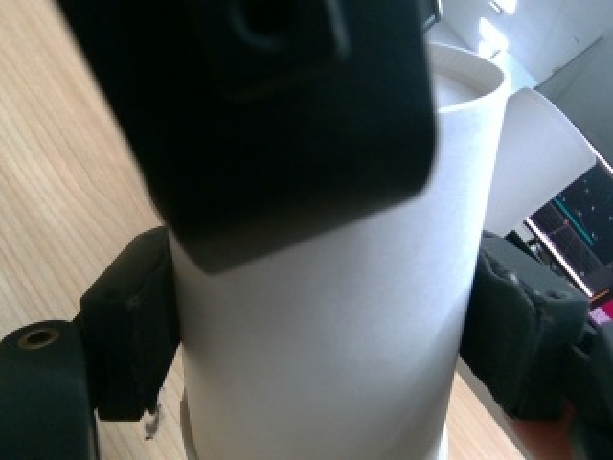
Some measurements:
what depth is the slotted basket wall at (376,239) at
not visible
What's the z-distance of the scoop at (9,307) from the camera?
not found
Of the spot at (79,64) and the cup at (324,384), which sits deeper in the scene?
the spot at (79,64)
